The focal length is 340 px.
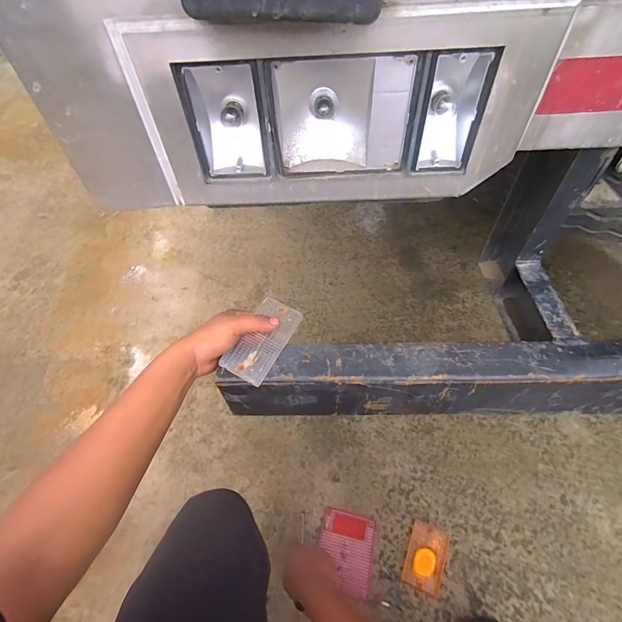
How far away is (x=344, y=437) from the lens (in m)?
0.904

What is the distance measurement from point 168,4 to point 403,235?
1.152 metres

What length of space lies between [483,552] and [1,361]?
1438mm

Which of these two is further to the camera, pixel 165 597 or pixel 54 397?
pixel 54 397

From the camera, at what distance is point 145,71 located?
0.329m

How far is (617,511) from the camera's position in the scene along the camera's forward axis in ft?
2.504

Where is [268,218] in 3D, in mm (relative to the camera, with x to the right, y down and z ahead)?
(-178, -385, 1433)

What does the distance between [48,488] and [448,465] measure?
2.663 ft

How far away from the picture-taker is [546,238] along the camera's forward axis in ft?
1.707

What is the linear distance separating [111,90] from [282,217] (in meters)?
1.107

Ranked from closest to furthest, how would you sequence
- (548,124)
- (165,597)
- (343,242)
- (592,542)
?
(548,124) < (165,597) < (592,542) < (343,242)

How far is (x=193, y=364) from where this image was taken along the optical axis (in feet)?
1.439

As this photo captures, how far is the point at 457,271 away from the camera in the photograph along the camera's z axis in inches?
48.13

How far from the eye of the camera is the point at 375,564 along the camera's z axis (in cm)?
73.2

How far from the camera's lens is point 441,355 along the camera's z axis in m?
0.462

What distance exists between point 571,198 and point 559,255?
0.910 meters

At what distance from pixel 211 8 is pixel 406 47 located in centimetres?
17.1

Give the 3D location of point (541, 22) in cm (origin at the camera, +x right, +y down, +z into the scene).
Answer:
(20.0, -24.9, 29.7)

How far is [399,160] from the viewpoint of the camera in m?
0.402

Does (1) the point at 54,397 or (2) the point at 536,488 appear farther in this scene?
(1) the point at 54,397

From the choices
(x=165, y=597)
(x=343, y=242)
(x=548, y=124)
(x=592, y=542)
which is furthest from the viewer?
(x=343, y=242)

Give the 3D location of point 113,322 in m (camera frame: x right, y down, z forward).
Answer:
(-0.664, 0.040, 1.155)

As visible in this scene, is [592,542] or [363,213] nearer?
[592,542]
